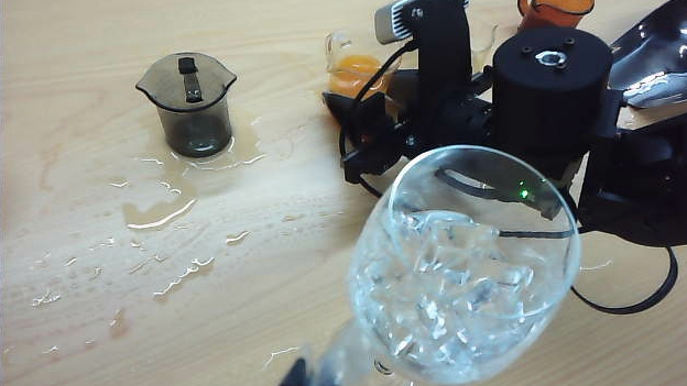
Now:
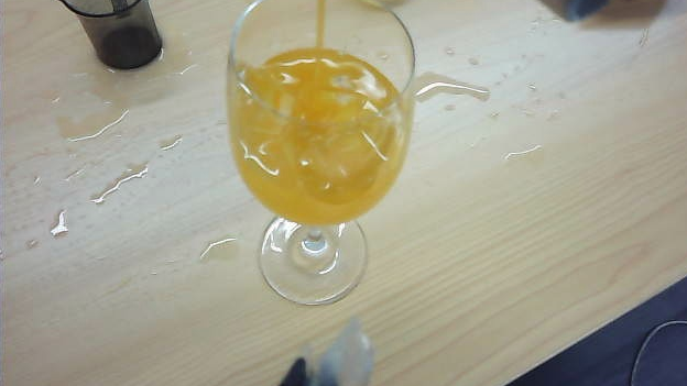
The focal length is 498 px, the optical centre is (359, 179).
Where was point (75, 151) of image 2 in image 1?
[139, 242]
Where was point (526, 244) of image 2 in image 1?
[605, 375]
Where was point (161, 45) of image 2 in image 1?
[231, 133]
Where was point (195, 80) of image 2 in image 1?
[262, 172]
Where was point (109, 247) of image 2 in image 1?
[169, 353]
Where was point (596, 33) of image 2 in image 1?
hidden
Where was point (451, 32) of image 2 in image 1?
hidden
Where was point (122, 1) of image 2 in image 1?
[196, 89]
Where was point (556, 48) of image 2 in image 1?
hidden
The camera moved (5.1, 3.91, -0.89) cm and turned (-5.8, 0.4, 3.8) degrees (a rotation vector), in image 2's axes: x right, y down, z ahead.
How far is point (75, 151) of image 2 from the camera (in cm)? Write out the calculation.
Match in image 1: (139, 242)
Lens distortion: small
Corrected for the turn = (139, 242) rotated by (5.8, -0.4, -3.8) degrees = (140, 206)
Disparity in x = 140 - 75 = 65 px
Pixels from centre = 140 - 359 = -219 px
Depth = (focal length * move right - pixels from centre * move ahead) / disparity = (498 * 5.1 - (-219) * (-0.89)) / 65 = (2539.8 - 194.91) / 65 = 2344.89 / 65 = 36.1 cm
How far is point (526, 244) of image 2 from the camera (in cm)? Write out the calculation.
Match in image 1: (605, 375)
Lens distortion: small
Corrected for the turn = (605, 375) rotated by (5.8, -0.4, -3.8) degrees = (603, 303)
Disparity in x = 603 - 526 = 77 px
Pixels from centre = 603 - 359 = 244 px
Depth = (focal length * move right - pixels from centre * move ahead) / disparity = (498 * 5.1 - 244 * (-0.89)) / 77 = (2539.8 - (-217.16)) / 77 = 2756.96 / 77 = 35.8 cm
